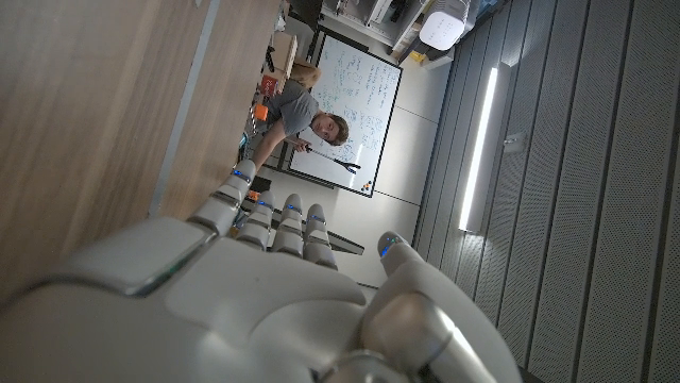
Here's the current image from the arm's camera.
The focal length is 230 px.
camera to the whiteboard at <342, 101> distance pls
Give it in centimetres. About 213 cm from the camera.
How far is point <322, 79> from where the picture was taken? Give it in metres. Roughly 2.10 m.
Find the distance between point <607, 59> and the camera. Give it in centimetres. Looks like 127 cm.
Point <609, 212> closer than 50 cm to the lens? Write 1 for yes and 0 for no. 0
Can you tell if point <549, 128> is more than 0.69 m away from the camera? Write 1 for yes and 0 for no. 1
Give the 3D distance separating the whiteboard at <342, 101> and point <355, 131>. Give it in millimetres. Roughly 271 mm in a straight line.
